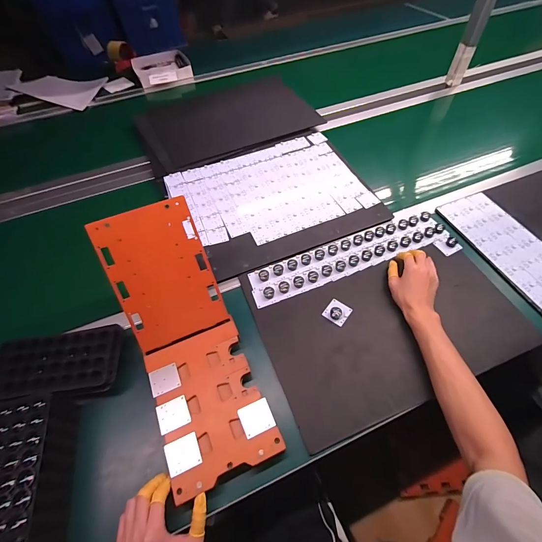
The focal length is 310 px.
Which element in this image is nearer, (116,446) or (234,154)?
(116,446)

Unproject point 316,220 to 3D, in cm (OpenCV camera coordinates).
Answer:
(10.9, -12.3, 74.5)

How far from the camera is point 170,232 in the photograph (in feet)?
1.689

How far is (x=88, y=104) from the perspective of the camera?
1098mm

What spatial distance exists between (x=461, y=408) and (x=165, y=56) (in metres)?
1.519

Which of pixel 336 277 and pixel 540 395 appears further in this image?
pixel 540 395

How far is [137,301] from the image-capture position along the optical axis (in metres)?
0.520

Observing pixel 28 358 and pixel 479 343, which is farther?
pixel 479 343

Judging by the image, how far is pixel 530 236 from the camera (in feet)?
2.265

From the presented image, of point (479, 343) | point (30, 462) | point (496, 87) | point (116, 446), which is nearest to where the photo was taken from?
point (30, 462)

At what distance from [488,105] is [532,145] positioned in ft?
1.049

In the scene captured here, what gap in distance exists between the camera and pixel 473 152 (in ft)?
6.129

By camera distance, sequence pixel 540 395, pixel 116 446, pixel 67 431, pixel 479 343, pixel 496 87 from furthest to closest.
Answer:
pixel 496 87
pixel 540 395
pixel 479 343
pixel 116 446
pixel 67 431

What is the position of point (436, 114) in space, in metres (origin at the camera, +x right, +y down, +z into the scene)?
(0.646, -0.609, 1.202)

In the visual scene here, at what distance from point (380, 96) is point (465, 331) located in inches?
37.46

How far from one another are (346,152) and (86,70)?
1615mm

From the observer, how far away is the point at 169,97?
120.4 centimetres

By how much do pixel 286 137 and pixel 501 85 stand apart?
55.10 inches

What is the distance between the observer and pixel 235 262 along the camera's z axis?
26.87 inches

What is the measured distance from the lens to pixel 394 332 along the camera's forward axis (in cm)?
58.7

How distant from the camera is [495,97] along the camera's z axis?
161.9 cm

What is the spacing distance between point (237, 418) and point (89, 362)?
25.6cm

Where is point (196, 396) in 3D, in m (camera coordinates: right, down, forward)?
(-0.121, 0.205, 0.501)
